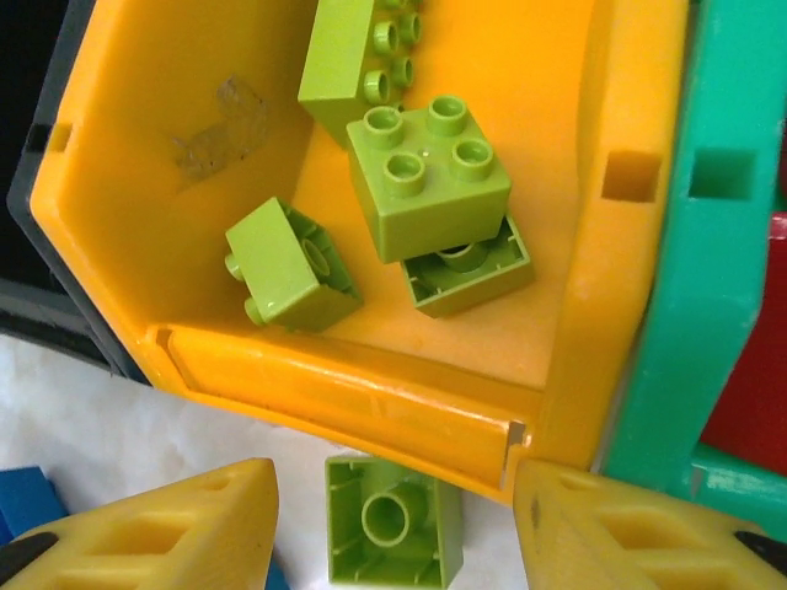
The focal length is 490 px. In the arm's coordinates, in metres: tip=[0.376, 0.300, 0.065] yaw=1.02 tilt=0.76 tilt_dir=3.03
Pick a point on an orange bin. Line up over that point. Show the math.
Orange bin: pixel (458, 396)
Going straight down, the gripper lands at: (424, 472)
Gap right in the picture ≈ 0.011 m
Gap up in the picture ≈ 0.017 m
Picture right, in the arm's axes = (cos(yaw), sin(yaw)) = (cos(1.02), sin(1.02)) = (0.523, 0.852)
Picture up, in the arm's axes = (-sin(yaw), cos(yaw)) = (-0.852, 0.523)
Move = gap right × picture right + gap up × picture up = 0.011 × (0.523, 0.852) + 0.017 × (-0.852, 0.523) = (-0.009, 0.018) m
Target = tip + move = (0.376, 0.300) + (-0.009, 0.018) = (0.367, 0.318) m
Length of the move = √((-0.009)² + 0.018²) = 0.02012 m
Lined up to begin with (within 0.02 m)? 0.02012 ≥ 0.02, so no
